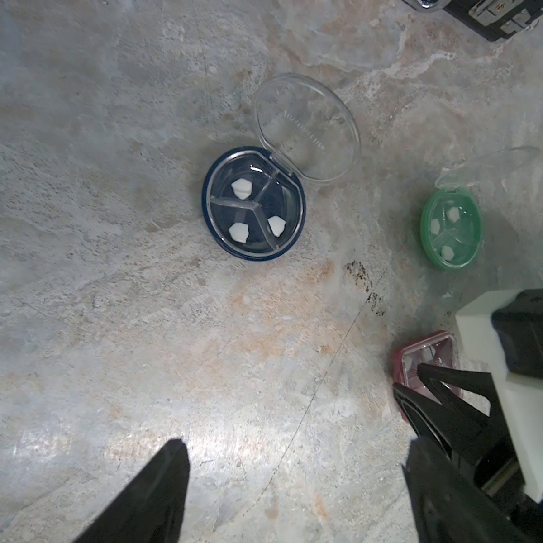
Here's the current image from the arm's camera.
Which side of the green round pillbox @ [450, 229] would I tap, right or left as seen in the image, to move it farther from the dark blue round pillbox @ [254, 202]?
left
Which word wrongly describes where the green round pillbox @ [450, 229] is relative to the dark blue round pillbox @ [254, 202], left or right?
left
